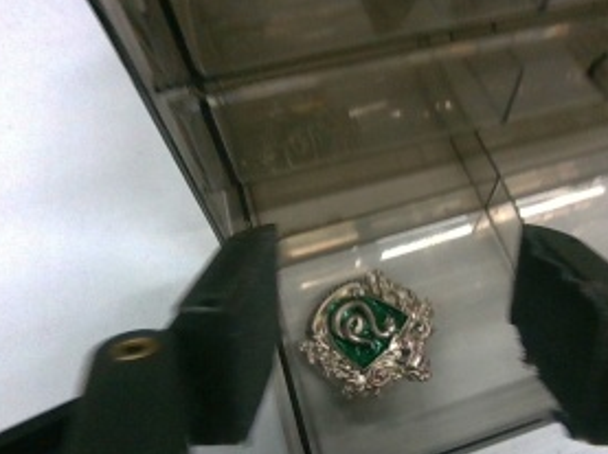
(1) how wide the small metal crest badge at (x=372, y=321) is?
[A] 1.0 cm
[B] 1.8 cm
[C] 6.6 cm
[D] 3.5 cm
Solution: [D]
